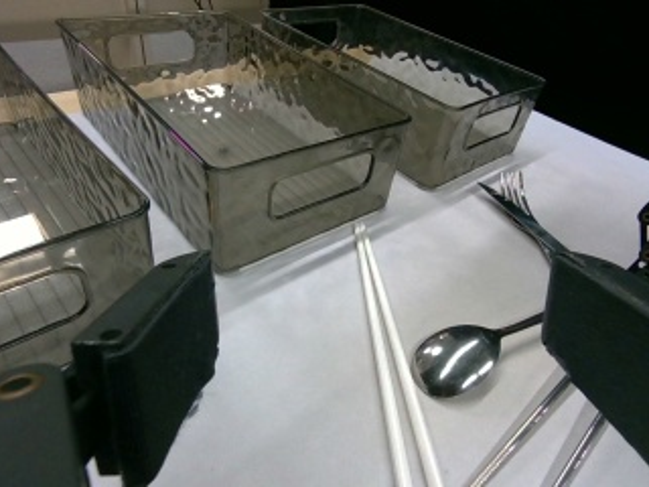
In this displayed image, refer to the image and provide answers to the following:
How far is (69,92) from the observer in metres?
0.443

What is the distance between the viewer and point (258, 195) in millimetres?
250

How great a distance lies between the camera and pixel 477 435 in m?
0.212

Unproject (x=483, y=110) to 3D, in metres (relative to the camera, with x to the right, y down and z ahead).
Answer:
(0.130, -0.108, 0.352)

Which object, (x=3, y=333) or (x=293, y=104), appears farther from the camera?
(x=293, y=104)

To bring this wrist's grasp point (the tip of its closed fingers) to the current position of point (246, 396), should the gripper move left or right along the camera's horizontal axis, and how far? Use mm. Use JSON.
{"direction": "left", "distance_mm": 53}

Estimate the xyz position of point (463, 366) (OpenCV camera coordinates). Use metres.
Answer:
(0.075, 0.066, 0.232)

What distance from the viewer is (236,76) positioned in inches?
18.40

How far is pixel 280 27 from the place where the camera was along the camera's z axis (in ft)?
1.462

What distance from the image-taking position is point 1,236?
0.276 metres

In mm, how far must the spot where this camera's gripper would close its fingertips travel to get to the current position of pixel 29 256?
139

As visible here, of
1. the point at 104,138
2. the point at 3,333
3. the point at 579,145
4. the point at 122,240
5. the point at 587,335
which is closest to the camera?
the point at 587,335

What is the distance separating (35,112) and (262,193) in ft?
0.556

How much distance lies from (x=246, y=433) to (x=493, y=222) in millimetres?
253

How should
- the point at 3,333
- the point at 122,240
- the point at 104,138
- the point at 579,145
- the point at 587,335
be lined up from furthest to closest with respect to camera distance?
the point at 579,145
the point at 104,138
the point at 3,333
the point at 122,240
the point at 587,335

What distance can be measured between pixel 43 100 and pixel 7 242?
0.088 meters

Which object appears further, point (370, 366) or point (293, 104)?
point (293, 104)

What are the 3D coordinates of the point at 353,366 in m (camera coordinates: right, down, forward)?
(0.016, 0.066, 0.235)

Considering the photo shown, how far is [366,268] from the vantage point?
0.293 m

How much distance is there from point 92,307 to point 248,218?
9.2 centimetres

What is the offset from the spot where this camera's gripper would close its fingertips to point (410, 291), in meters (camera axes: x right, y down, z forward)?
(0.041, 0.023, 0.170)

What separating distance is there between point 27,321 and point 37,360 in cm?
3.7

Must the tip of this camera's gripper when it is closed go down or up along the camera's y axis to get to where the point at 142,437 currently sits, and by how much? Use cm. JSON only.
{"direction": "down", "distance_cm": 2.2}

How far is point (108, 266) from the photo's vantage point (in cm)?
19.8

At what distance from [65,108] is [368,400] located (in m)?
0.381

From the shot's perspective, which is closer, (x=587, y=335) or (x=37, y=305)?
(x=587, y=335)

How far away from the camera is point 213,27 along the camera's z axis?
44.4cm
